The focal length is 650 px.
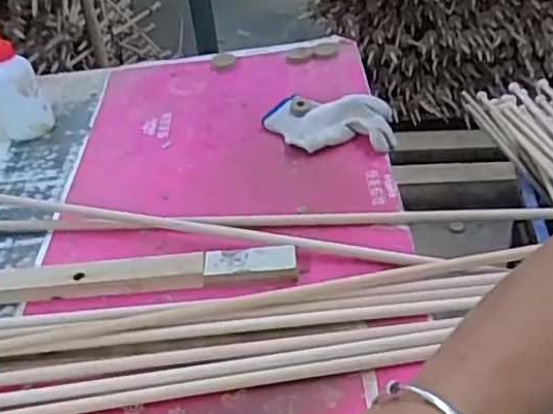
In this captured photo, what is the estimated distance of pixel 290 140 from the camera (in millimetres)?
718

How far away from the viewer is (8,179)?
750 millimetres

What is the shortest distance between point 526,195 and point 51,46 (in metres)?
1.04

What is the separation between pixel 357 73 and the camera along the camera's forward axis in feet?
2.94

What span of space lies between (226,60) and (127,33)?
1.14 meters

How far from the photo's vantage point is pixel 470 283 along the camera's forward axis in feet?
1.72

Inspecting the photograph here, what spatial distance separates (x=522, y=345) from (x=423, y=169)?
1.29 meters

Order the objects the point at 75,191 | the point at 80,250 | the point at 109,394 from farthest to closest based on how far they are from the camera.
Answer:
1. the point at 75,191
2. the point at 80,250
3. the point at 109,394

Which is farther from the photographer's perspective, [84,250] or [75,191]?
[75,191]

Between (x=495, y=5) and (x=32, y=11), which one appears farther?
(x=495, y=5)

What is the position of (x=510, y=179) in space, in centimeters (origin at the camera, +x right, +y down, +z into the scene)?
(55.4, -6.6, 154.4)

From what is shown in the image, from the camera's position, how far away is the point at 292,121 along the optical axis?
29.53 inches

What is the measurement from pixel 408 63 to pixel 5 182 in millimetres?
1204

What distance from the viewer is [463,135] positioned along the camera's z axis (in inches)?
64.48

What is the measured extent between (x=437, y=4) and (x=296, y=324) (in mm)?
1300

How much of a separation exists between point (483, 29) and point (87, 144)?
1164mm

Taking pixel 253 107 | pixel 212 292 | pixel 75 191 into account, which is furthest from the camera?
pixel 253 107

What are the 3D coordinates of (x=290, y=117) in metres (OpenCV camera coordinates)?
(0.017, -0.105, 0.757)

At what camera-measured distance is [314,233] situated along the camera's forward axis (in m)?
0.60

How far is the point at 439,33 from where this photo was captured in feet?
5.41

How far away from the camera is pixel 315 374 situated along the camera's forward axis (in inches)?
19.06

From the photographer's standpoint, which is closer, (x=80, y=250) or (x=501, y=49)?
(x=80, y=250)

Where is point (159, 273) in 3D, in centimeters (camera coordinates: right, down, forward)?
(-10.3, 5.8, 57.4)
